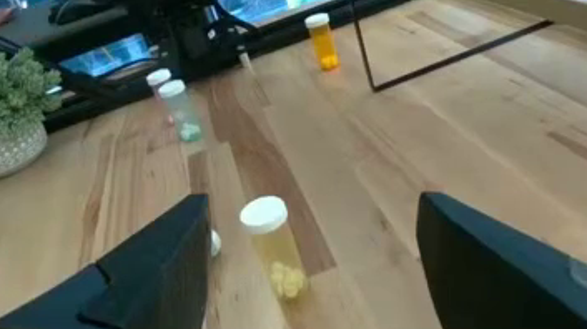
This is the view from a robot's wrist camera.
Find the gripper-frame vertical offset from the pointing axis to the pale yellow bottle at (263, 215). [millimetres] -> 101 mm down.
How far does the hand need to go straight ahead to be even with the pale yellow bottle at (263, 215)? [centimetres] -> Approximately 17 cm.
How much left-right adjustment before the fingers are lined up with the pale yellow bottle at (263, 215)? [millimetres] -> 15 mm to the left.
